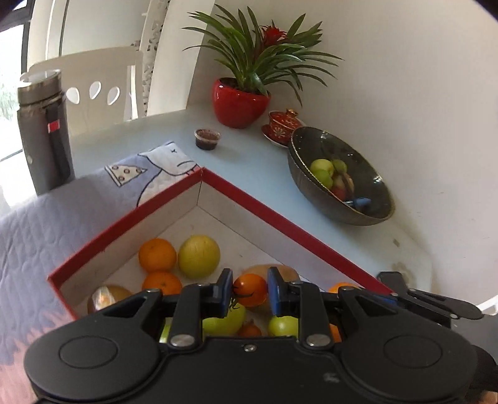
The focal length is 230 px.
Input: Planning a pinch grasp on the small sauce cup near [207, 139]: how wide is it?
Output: about 52 millimeters
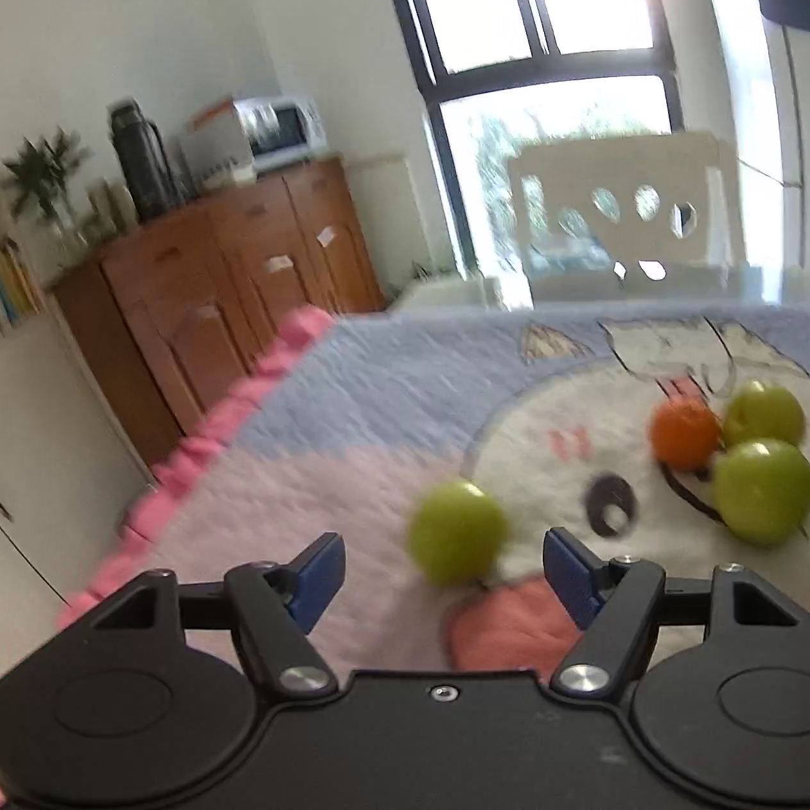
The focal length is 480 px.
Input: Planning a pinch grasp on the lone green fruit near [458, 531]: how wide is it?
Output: about 44 millimeters
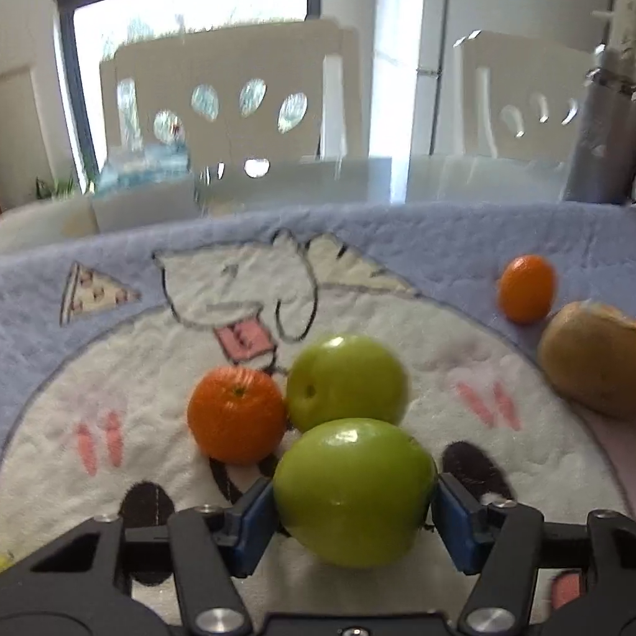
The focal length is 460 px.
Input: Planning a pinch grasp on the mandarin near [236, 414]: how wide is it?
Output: about 41 millimeters
